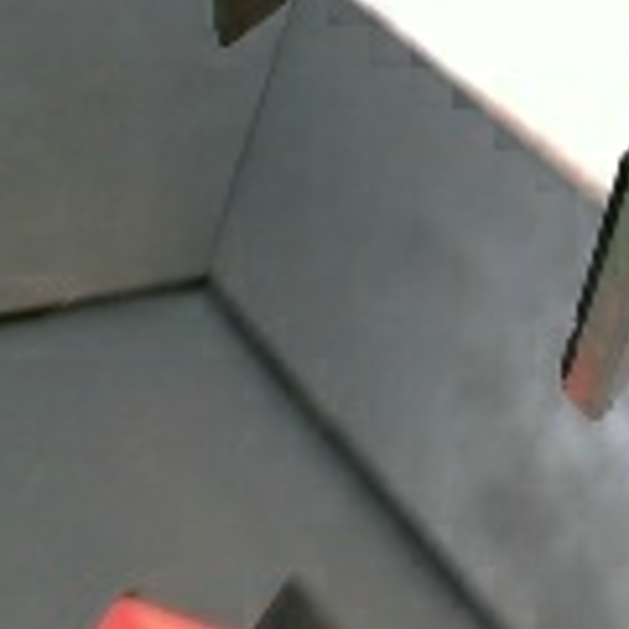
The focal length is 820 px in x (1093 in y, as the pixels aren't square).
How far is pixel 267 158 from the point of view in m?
0.588

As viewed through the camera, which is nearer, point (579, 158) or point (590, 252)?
point (590, 252)

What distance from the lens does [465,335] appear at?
50.4cm

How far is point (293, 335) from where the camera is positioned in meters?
0.530

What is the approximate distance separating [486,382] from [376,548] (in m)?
0.102

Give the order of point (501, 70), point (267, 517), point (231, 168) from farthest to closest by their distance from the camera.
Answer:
point (501, 70) > point (231, 168) > point (267, 517)

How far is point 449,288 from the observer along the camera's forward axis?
51.8 cm

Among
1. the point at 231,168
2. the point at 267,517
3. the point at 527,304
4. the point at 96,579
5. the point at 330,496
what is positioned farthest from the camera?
the point at 231,168

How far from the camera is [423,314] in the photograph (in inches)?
20.27

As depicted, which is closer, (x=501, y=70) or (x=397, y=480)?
(x=397, y=480)

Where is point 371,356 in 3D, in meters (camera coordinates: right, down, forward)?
(0.036, 0.020, 0.511)

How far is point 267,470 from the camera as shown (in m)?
0.465

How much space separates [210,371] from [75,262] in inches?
3.70

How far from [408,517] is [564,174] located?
0.204 metres

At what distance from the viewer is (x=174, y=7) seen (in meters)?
0.557

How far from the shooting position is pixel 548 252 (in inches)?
20.21

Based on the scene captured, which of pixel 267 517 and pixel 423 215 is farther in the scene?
pixel 423 215

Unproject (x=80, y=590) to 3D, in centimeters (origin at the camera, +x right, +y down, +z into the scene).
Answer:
(-10.3, 9.1, 36.2)

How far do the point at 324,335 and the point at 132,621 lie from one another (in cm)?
32.4

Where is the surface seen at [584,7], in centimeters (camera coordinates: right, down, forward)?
(20.2, -17.1, 59.7)

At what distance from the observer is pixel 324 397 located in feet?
1.666

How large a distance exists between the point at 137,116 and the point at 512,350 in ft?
0.860

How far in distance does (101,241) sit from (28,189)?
50 mm
